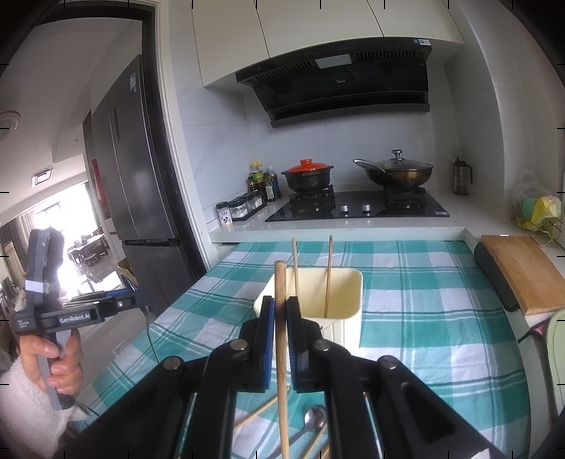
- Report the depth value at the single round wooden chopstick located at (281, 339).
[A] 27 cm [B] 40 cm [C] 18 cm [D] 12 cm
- D
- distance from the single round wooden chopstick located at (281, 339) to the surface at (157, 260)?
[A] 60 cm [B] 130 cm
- B
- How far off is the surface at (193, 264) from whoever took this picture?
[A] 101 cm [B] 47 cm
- A
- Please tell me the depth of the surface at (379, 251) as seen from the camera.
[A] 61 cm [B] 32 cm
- A
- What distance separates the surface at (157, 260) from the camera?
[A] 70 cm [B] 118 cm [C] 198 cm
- B
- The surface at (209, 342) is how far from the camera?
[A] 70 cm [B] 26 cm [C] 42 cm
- C
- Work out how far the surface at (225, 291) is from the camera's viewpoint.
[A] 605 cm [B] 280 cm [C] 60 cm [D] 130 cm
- C
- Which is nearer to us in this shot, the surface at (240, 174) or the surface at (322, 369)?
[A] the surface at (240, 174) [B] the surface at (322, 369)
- B
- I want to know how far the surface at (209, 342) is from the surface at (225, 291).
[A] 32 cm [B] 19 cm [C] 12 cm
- B
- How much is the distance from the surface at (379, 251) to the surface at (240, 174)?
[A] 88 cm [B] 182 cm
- A
